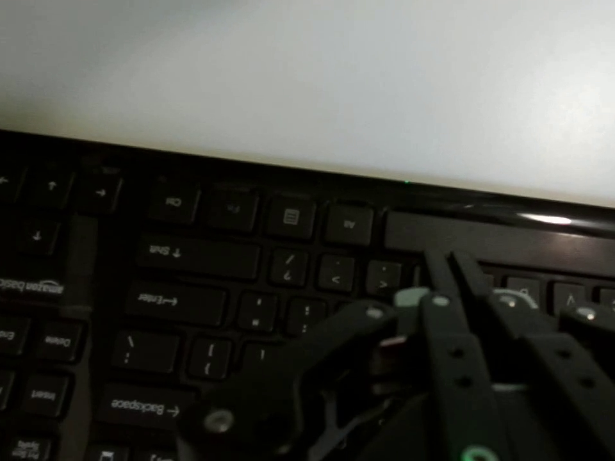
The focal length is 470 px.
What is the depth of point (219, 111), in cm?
21.8
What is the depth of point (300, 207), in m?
0.194
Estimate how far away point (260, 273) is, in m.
0.188
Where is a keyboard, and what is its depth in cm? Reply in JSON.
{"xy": [145, 263], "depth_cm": 18.4}
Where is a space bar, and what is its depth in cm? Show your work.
Position in the image: (503, 245)
Opposite edges: (516, 266), (521, 228)
Size in pixels = √((521 - 516)² + (266 - 228)²) = 38 px
Actual size ≈ 1.6 cm
Distance from the camera = focal length · actual size / size in pixels = 470 · 1.6 / 38 = 19.8 cm
